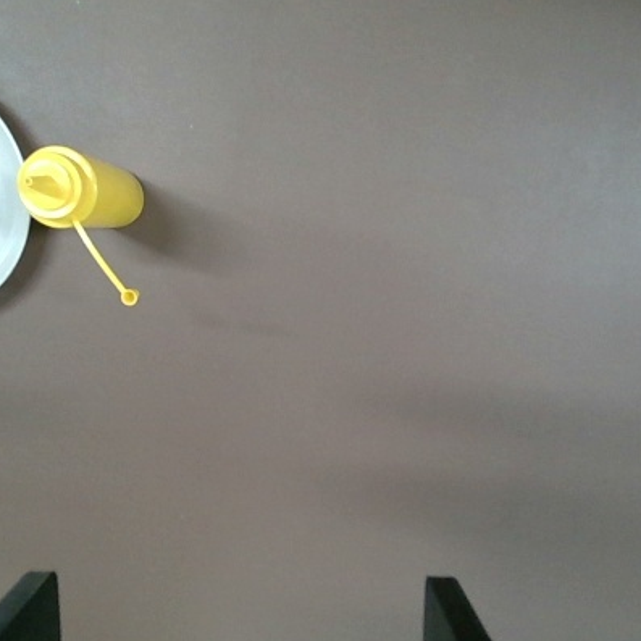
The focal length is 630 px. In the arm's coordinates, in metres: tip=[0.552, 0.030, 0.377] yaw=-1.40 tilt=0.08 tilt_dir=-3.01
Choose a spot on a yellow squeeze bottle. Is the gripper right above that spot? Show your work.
Yellow squeeze bottle: pixel (70, 189)
Spot straight below the gripper: (272, 347)
Offset right in the image ≈ -0.115 m
Offset up in the image ≈ 0.121 m
Image right, in the arm's axes = (cos(yaw), sin(yaw)) = (cos(-1.40), sin(-1.40)) = (0.170, -0.985)
Image up, in the arm's axes = (-sin(yaw), cos(yaw)) = (0.985, 0.170)
Move = offset right × image right + offset up × image up = -0.115 × (0.170, -0.985) + 0.121 × (0.985, 0.170) = (0.100, 0.134) m
New position = tip + move = (0.552, 0.030) + (0.100, 0.134) = (0.652, 0.164) m
Distance to move = √(0.100² + 0.134²) = 0.167 m
Lined up (within 0.02 m)? 0.167 ≥ 0.02, so no
